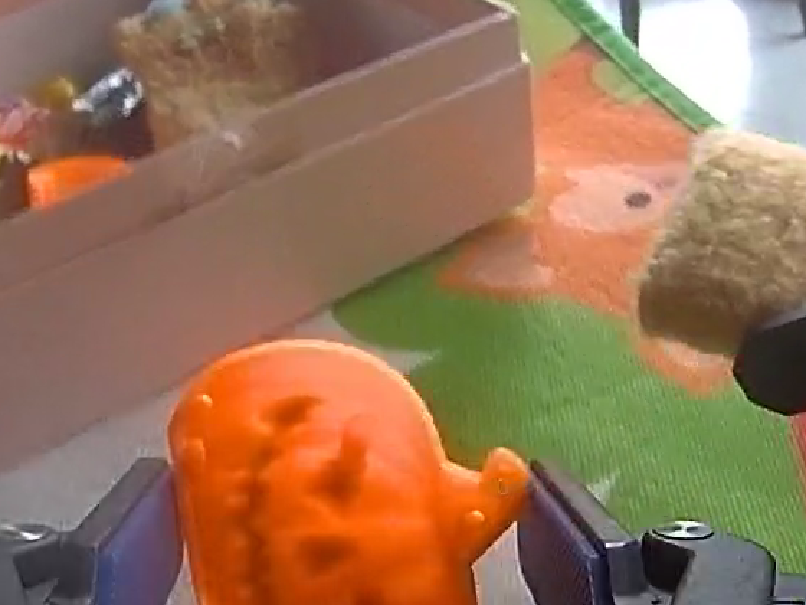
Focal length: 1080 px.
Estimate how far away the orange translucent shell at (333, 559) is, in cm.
13.5
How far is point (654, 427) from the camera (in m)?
0.261
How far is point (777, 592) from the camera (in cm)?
9.1
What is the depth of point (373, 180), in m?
0.304
